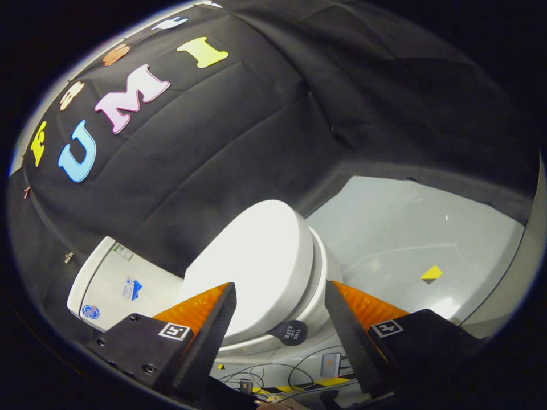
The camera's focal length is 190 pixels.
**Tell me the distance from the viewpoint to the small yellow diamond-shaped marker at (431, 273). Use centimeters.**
32.6cm

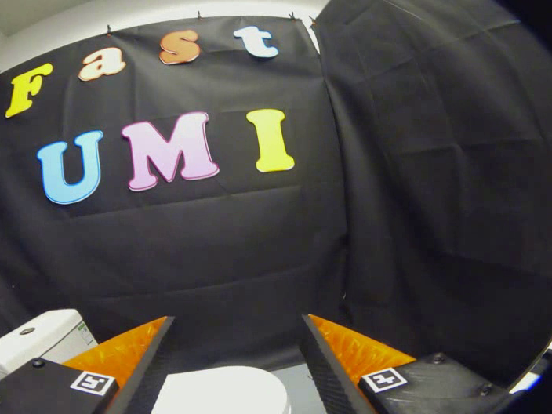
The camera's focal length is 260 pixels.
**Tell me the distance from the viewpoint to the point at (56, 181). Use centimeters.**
75.1cm

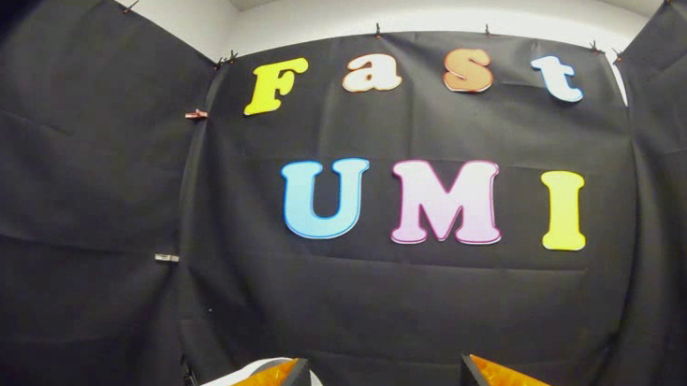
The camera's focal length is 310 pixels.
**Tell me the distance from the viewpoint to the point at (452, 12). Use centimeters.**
133.3cm

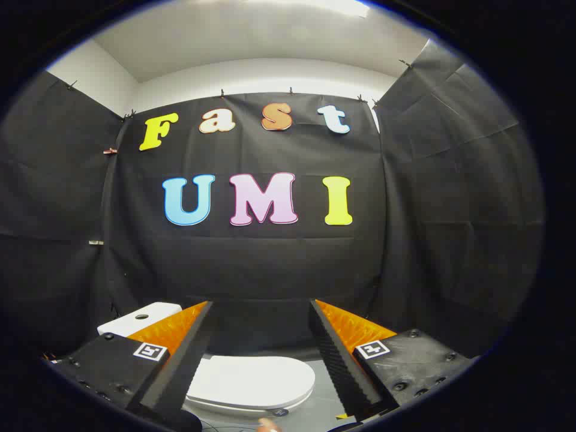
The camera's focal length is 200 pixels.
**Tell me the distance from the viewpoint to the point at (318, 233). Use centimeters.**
101.0cm

